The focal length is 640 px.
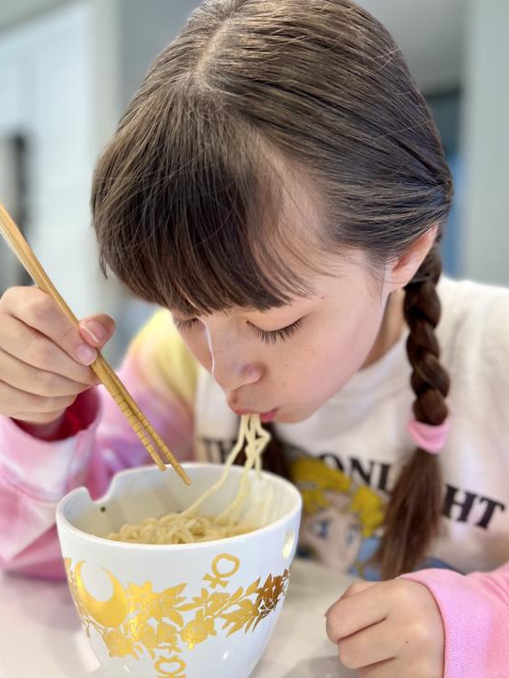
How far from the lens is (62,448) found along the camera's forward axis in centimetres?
59

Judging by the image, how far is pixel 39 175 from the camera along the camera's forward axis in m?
2.80

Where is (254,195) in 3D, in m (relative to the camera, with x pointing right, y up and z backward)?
(0.00, 0.10, -0.43)

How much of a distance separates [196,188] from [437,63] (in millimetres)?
3631

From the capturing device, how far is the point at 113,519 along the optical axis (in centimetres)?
53

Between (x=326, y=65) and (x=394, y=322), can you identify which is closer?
(x=326, y=65)

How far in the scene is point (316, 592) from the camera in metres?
0.60

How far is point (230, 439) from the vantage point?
0.75 m

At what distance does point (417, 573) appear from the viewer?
479 millimetres

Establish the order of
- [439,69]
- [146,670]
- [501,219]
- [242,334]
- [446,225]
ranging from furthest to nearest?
[439,69] → [501,219] → [446,225] → [242,334] → [146,670]

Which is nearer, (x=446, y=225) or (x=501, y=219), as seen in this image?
(x=446, y=225)

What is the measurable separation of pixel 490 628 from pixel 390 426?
268 mm

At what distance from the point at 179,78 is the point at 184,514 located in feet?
1.11

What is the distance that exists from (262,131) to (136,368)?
452mm

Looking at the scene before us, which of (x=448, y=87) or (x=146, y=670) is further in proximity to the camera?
(x=448, y=87)

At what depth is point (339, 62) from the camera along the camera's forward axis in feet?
1.48

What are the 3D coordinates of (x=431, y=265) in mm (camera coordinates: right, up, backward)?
(174, 72, -631)

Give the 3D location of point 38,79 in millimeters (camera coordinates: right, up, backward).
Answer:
(-934, 1120, -2785)

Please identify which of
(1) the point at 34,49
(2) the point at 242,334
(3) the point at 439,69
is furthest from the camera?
(3) the point at 439,69

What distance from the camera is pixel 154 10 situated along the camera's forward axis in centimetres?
236

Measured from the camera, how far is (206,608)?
1.29 feet

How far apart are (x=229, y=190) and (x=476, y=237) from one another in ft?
5.83

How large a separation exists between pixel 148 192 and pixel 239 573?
0.26m
